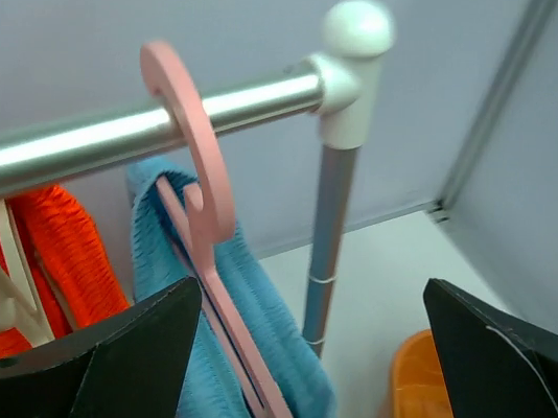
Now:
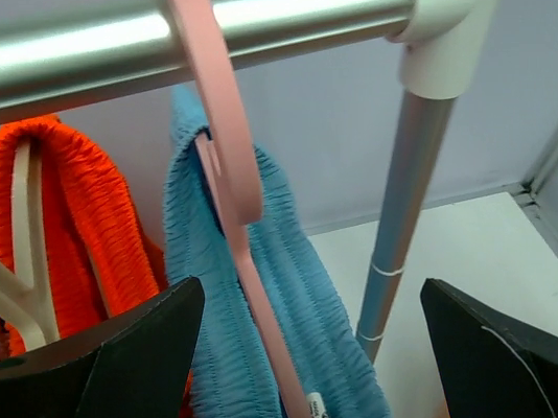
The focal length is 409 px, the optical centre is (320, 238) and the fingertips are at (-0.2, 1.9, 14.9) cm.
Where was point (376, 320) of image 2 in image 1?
[317, 325]
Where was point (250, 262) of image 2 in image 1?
[216, 276]
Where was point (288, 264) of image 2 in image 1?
[240, 281]
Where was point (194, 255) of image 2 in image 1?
[159, 280]
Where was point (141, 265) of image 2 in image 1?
[114, 292]
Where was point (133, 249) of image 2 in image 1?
[104, 278]
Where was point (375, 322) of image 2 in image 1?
[316, 327]
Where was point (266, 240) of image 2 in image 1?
[220, 263]
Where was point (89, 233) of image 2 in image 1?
[58, 268]
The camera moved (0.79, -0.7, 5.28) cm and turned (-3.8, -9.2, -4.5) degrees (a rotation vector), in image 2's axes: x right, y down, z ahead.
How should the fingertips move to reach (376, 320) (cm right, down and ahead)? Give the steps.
Match in image 1: (317, 325)
Lens distortion: small
With the camera's turn undone = (317, 325) rotated by (3.8, 9.2, 4.5) degrees = (377, 300)
Disparity in y = 300 - 320 = -20 px
Pixels from centre = 300 - 238 = 62 px
Depth = (focal length * move down - pixels from centre * move ahead) / disparity = (409 * (-0.7) - 62 * 5.28) / (-20) = (-286.3 - 327.36) / (-20) = -613.66 / (-20) = 30.7 cm
Right of the camera = (x - centre x) * depth / focal length = (376 - 320) * 30.7 / 409 = 4.2 cm
Down from the camera = (y - centre y) * depth / focal length = (320 - 238) * 30.7 / 409 = 6.2 cm
Offset = (right, down, depth) - fingertips = (4.2, 6.2, 30.7) - (-0.2, 1.9, 14.9) = (4.4, 4.3, 15.8) cm
Between the fingers? no
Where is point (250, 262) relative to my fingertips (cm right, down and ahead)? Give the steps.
Match in image 1: (216, 276)
Lens distortion: small
With the camera's turn undone = (216, 276) rotated by (3.8, 9.2, 4.5) degrees = (282, 243)
Disparity in x = 282 - 250 = 32 px
Pixels from centre = 282 - 320 = -38 px
Depth = (focal length * move right - pixels from centre * move ahead) / disparity = (409 * 0.79 - (-38) * 5.28) / 32 = (323.11 - (-200.64)) / 32 = 523.75 / 32 = 16.4 cm
Right of the camera = (x - centre x) * depth / focal length = (250 - 320) * 16.4 / 409 = -2.8 cm
Down from the camera = (y - centre y) * depth / focal length = (262 - 238) * 16.4 / 409 = 1.0 cm
Offset = (right, down, depth) - fingertips = (-2.8, 1.0, 16.4) - (-0.2, 1.9, 14.9) = (-2.6, -0.9, 1.5) cm
Between the fingers? no
